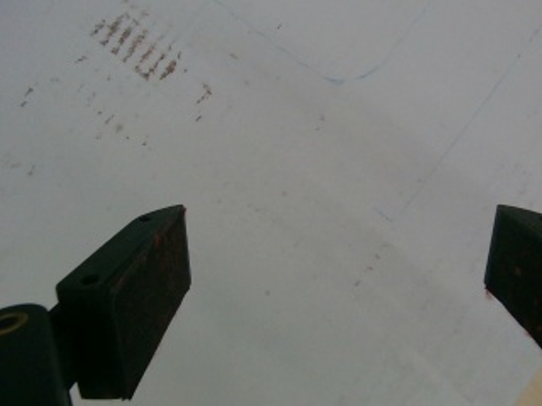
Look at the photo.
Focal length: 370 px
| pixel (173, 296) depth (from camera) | 9cm |
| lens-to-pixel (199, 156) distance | 25cm |
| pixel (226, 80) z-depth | 26cm |
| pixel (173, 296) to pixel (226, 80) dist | 20cm |
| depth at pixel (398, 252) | 22cm |
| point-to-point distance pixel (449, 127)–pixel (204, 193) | 17cm |
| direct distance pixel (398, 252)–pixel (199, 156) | 14cm |
